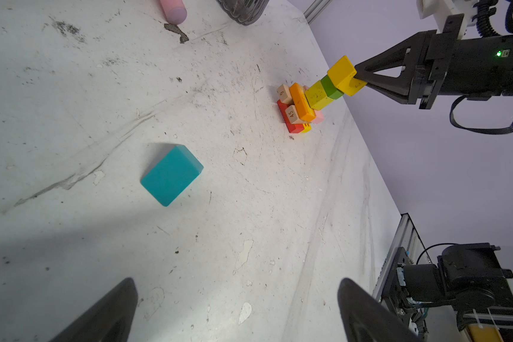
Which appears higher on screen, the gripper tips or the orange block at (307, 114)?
the orange block at (307, 114)

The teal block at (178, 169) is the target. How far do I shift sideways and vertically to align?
left 4.9 cm and up 1.8 cm

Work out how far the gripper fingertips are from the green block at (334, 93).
around 30.6 cm

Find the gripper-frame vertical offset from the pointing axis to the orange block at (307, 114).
up 2.6 cm

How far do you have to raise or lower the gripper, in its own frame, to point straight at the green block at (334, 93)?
up 5.5 cm

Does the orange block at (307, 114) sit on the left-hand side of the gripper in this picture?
nope

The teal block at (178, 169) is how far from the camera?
around 16.6 cm

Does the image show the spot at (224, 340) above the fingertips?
nope

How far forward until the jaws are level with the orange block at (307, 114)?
around 26.2 cm

